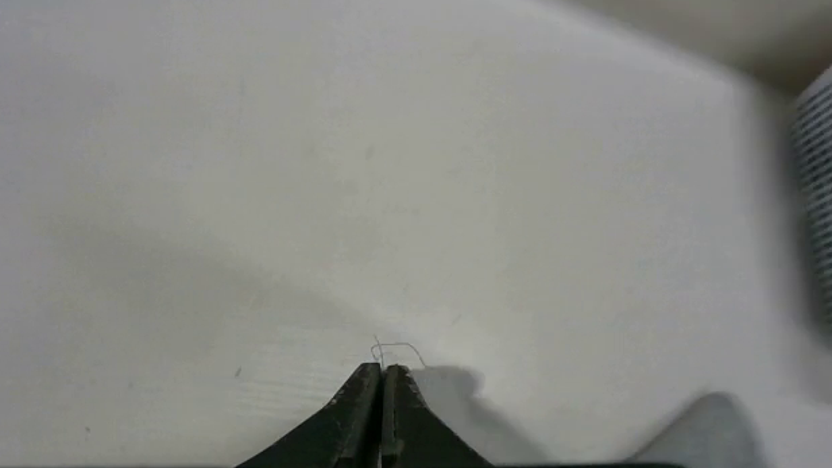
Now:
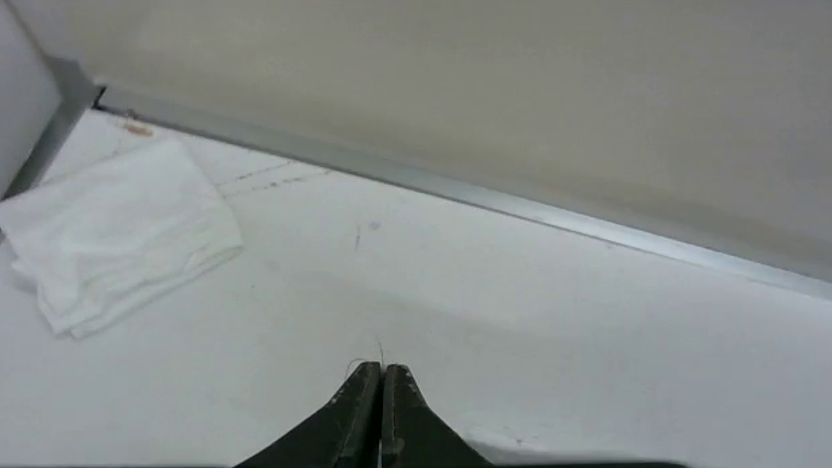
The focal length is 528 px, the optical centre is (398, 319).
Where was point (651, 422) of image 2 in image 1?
[489, 150]
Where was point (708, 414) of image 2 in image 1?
[534, 144]
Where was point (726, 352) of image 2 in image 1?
[542, 91]
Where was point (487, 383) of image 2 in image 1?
[326, 108]
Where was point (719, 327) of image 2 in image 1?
[535, 68]
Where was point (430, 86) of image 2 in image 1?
out of view
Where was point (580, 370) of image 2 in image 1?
[418, 99]
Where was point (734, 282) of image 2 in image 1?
[543, 30]
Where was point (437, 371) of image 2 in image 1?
[267, 94]
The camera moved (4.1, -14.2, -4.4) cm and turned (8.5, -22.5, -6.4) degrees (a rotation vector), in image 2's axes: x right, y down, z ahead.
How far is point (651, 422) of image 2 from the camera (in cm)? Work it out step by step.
Match in image 1: (489, 150)
Lens distortion: small
Without the rotation = (489, 150) rotated by (-8.5, 22.5, 6.4) degrees = (741, 238)
Parallax in y = 238 - 422 = -184 px
Pixels from centre = 238 - 319 = -81 px
Depth = (focal length · move down - pixels from centre · move ahead) / parallax = (528 · (-14.2) - (-81) · (-4.4)) / (-184) = (-7497.6 - 356.4) / (-184) = -7854 / (-184) = 42.7 cm
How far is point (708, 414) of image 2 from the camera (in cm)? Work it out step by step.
Match in image 1: (534, 144)
Lens distortion: small
Without the rotation = (534, 144) rotated by (-8.5, 22.5, 6.4) degrees = (803, 232)
Parallax in y = 232 - 414 = -182 px
Pixels from centre = 232 - 319 = -87 px
Depth = (focal length · move down - pixels from centre · move ahead) / parallax = (528 · (-14.2) - (-87) · (-4.4)) / (-182) = (-7497.6 - 382.8) / (-182) = -7880.4 / (-182) = 43.3 cm
